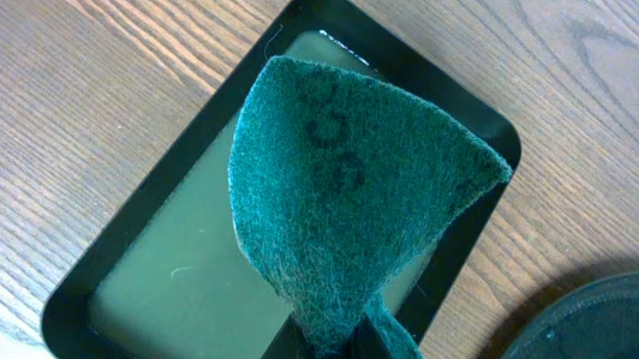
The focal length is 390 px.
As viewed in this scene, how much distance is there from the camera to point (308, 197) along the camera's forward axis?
8.0cm

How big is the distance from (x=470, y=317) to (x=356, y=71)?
19.9 cm

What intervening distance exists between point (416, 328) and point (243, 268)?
120 mm

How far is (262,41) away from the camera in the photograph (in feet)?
0.847

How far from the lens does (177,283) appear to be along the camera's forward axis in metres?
0.247

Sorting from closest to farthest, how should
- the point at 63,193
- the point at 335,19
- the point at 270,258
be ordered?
the point at 270,258
the point at 63,193
the point at 335,19

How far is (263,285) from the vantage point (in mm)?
256

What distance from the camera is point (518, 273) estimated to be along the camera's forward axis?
0.290 m

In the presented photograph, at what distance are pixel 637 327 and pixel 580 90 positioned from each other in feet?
0.648

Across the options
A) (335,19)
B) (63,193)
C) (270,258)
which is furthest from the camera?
(335,19)

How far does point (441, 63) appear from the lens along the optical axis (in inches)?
12.33

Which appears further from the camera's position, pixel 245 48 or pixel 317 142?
pixel 245 48

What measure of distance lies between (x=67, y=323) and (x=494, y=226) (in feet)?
0.962

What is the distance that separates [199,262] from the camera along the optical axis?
0.252 m

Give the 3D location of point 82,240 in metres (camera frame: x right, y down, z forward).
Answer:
(-0.149, 0.038, 0.245)

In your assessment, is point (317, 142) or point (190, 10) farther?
point (190, 10)

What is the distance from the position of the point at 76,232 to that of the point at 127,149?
6.1 centimetres

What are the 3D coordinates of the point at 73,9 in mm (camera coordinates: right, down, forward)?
(-167, -116, 271)

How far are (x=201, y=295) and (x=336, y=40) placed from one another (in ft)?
0.669

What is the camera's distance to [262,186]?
83 mm

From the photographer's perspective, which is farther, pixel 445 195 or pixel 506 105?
pixel 506 105

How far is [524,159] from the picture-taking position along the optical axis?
0.309 m

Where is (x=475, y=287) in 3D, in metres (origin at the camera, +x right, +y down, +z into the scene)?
(0.115, 0.080, 0.282)
